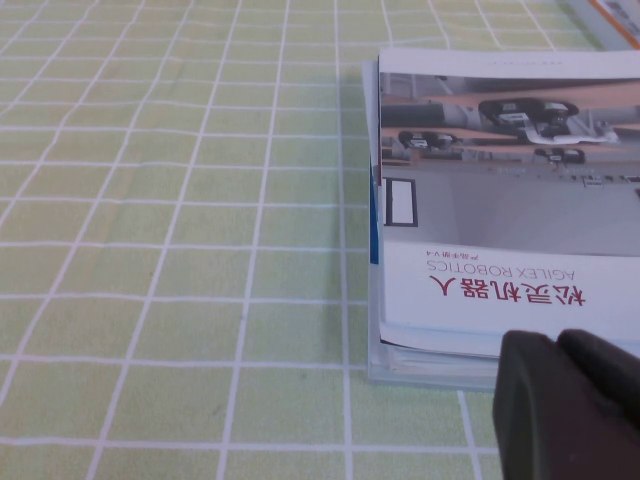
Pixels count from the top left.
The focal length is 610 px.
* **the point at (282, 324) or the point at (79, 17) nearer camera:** the point at (282, 324)
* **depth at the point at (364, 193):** 37.2 cm
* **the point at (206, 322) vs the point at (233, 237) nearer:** the point at (206, 322)
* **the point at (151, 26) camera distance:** 57.7 cm
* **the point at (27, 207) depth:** 37.6 cm
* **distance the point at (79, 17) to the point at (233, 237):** 38.5 cm
